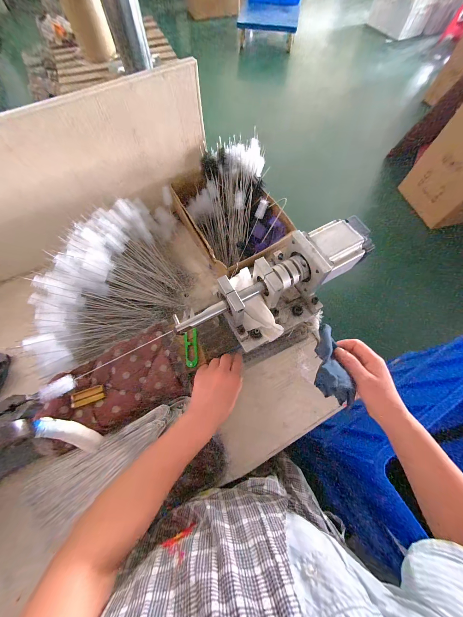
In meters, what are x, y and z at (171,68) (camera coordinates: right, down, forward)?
(-0.103, -0.417, 0.389)

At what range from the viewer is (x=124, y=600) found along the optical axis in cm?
20.7

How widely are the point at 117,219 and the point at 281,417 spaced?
1.704 feet

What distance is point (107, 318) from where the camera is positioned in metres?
0.444

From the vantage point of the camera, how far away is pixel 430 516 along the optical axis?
11.27 inches

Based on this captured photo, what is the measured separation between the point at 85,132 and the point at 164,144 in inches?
5.72

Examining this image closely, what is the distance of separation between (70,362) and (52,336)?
57mm

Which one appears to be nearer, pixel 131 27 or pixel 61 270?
pixel 61 270

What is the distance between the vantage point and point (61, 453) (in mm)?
387

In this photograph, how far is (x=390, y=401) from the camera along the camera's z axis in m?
0.309

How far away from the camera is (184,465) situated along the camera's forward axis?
30.7 centimetres

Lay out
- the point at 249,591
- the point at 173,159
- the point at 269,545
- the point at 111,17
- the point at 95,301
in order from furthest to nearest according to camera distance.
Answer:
the point at 111,17 > the point at 173,159 > the point at 95,301 > the point at 269,545 > the point at 249,591

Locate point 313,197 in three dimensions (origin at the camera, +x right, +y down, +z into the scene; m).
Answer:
(0.894, -1.210, 2.429)

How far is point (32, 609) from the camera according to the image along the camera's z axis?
211 mm

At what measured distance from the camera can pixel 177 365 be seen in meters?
0.399

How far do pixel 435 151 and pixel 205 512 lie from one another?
2148mm

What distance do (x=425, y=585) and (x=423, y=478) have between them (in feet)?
0.424

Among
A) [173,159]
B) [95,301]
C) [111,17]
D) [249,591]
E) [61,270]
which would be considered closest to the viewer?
[249,591]

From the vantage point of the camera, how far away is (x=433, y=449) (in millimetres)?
282

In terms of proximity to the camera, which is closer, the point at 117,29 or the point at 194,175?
the point at 194,175

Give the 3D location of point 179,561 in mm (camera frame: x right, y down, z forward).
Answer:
(-53, 260, 230)

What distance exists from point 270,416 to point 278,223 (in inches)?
16.00

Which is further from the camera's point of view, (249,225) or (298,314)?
(249,225)
